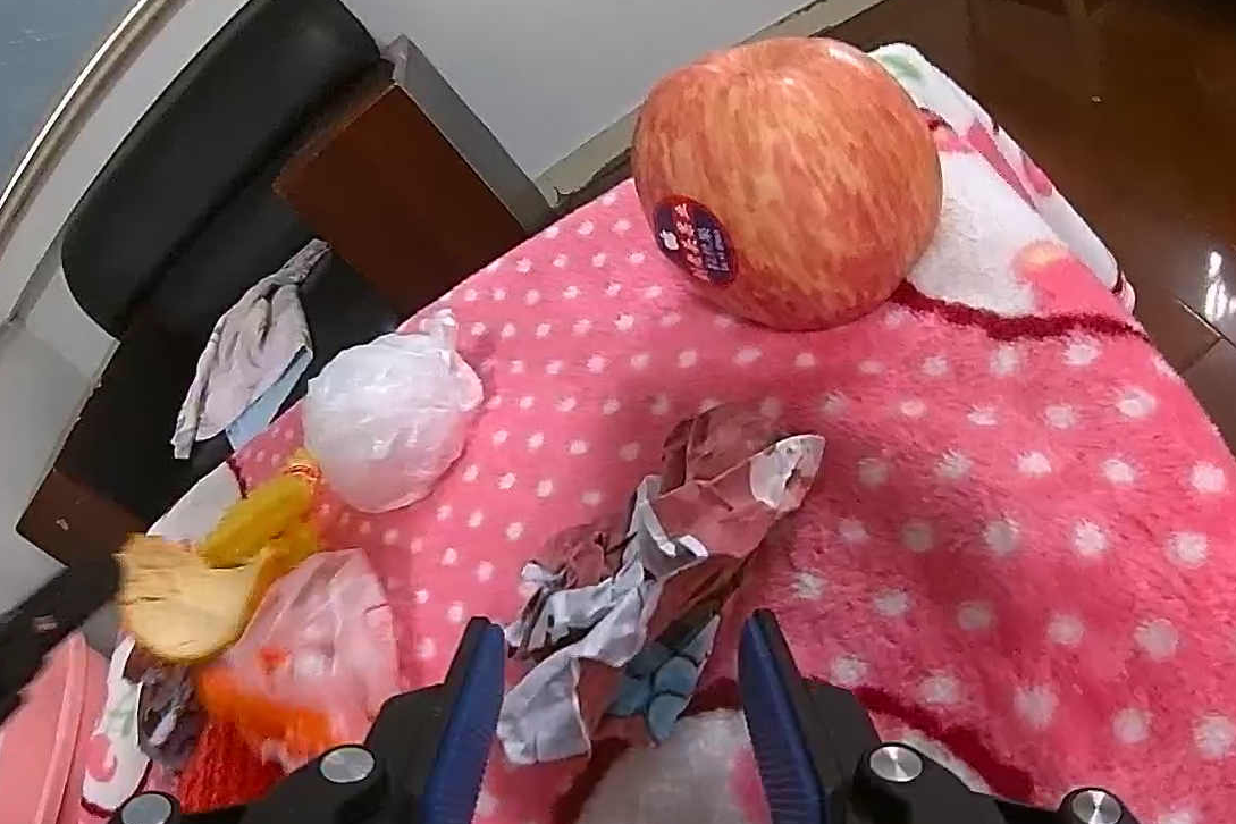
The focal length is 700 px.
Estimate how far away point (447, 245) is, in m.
0.757
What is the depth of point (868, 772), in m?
0.075
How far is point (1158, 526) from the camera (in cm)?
9.9
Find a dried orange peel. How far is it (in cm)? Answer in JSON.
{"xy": [179, 600], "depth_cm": 19.7}
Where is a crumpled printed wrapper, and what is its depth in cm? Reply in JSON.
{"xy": [662, 545], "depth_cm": 12.9}
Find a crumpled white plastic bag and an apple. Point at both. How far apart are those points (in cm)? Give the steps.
Crumpled white plastic bag: at (388, 419), depth ≈ 21.8 cm
Apple: at (788, 183), depth ≈ 14.6 cm
Gap in the image plane ≈ 12.3 cm
Depth gap = 21.8 - 14.6 = 7.2 cm
Total distance = sqrt(gap in the image plane^2 + depth gap^2) = sqrt(12.3^2 + 7.2^2) = 14.3 cm
